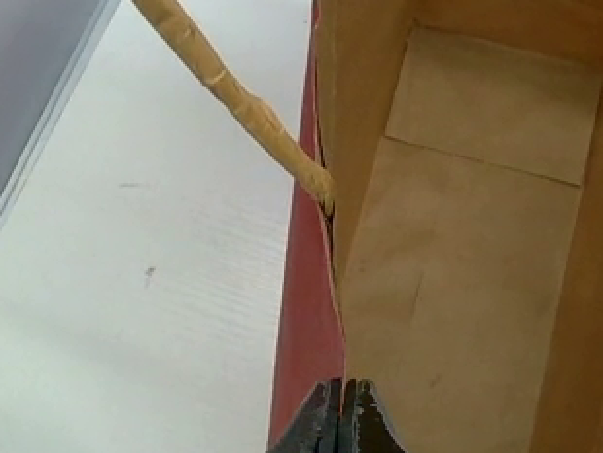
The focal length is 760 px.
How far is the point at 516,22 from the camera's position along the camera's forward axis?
1.187ft

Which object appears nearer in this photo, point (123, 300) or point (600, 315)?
point (600, 315)

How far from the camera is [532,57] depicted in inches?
14.99

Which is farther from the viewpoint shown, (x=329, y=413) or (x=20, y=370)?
(x=20, y=370)

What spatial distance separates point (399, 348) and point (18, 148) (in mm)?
225

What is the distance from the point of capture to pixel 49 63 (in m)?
0.422

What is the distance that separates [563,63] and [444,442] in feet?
0.651

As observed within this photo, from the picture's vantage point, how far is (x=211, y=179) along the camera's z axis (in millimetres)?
403

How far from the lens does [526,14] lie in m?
0.354

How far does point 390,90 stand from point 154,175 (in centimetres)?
13.0

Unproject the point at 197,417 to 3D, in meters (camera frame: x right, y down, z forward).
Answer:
(-0.050, 0.093, 0.373)

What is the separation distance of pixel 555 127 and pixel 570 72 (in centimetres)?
3.0

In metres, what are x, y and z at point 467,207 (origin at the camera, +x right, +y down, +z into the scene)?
(0.082, -0.009, 0.368)

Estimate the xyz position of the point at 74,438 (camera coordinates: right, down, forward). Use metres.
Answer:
(-0.108, 0.102, 0.374)

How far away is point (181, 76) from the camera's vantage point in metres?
0.418

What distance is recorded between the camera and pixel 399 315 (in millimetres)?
360

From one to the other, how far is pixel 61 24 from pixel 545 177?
0.267 metres

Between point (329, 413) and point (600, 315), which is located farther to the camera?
point (600, 315)

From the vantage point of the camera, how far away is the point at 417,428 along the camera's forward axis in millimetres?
347

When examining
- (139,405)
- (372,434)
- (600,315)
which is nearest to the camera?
(372,434)

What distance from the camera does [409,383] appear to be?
13.84 inches

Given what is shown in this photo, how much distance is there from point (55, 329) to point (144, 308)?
44 millimetres

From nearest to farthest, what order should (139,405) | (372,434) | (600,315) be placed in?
(372,434), (600,315), (139,405)
